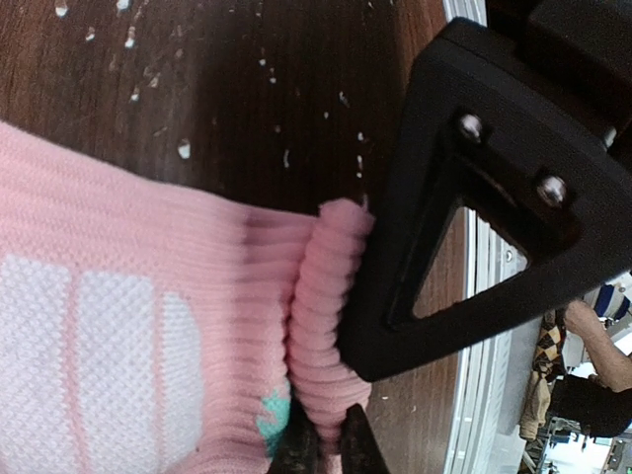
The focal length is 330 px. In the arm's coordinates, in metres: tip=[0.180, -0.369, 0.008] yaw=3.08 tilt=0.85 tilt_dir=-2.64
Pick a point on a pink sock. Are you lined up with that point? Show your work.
Pink sock: pixel (150, 295)
Going straight down, the gripper lands at: (311, 410)
Error right in the image ≈ -0.050 m
Error up in the image ≈ 0.044 m
Image right, in the arm's axes = (cos(yaw), sin(yaw)) = (cos(3.08), sin(3.08)) = (-0.998, 0.062)
Image up, in the arm's axes = (-sin(yaw), cos(yaw)) = (-0.062, -0.998)
Move = error right × image right + error up × image up = -0.050 × (-0.998, 0.062) + 0.044 × (-0.062, -0.998) = (0.047, -0.047) m
Target = tip + move = (0.180, -0.369) + (0.047, -0.047) = (0.227, -0.416) m
Length of the move = √(0.047² + (-0.047)²) = 0.066 m
Lined up (within 0.02 m)? 0.066 ≥ 0.02, so no
